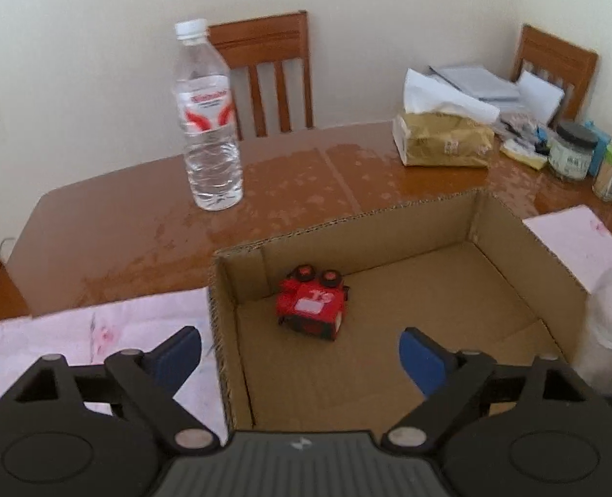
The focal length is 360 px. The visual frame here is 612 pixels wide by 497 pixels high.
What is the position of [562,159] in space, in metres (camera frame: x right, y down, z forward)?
(0.379, -0.129, 0.423)

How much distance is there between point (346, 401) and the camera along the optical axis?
0.760ft

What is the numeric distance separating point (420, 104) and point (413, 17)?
0.88 metres

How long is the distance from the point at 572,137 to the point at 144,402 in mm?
560

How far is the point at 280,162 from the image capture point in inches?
19.44

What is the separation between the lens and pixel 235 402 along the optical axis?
7.22 inches

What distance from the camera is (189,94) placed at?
32.2cm

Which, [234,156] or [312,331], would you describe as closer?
[312,331]

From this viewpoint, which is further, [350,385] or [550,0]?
[550,0]

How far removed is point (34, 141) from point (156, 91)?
48.1 centimetres

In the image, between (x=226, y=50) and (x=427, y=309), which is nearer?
(x=427, y=309)

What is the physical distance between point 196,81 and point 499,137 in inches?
19.31

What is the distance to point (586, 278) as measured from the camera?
11.86 inches

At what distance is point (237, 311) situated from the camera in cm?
29.1

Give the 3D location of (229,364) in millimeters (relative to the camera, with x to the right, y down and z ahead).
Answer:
(-45, 70, 206)

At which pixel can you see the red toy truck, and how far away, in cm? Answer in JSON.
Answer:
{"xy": [312, 309], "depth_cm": 25.6}

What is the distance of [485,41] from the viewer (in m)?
1.14

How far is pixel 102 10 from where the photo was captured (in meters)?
0.77
